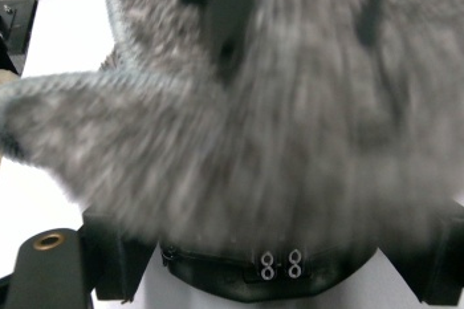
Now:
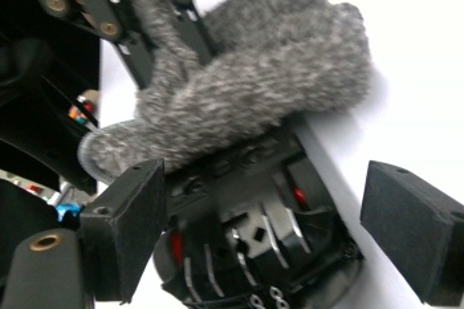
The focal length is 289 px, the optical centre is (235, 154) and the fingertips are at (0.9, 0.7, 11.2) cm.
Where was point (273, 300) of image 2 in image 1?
[288, 263]
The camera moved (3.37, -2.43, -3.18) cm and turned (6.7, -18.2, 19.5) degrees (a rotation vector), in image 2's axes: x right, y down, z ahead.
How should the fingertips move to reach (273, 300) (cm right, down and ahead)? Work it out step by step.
Match in image 1: (288, 263)
Lens distortion: small
Without the rotation = (288, 263) rotated by (-6.7, 18.2, -19.5) degrees = (446, 276)
Shift in x = 446 - 273 = 173 px
Pixels from centre = 446 - 235 = 211 px
Depth = (focal length × move right - pixels from centre × move ahead) / shift = (289 × 3.37 - 211 × (-3.18)) / 173 = (973.93 - (-670.98)) / 173 = 1644.91 / 173 = 9.5 cm
Right of the camera = (x - centre x) × depth / focal length = (273 - 235) × 9.5 / 289 = 1.2 cm
Down from the camera = (y - centre y) × depth / focal length = (300 - 154) × 9.5 / 289 = 4.8 cm
From the fingertips = (right, down, depth) - fingertips = (1.2, 4.8, 9.5) - (0.9, 0.7, 11.2) = (0.3, 4.1, -1.7) cm
Between the fingers? no
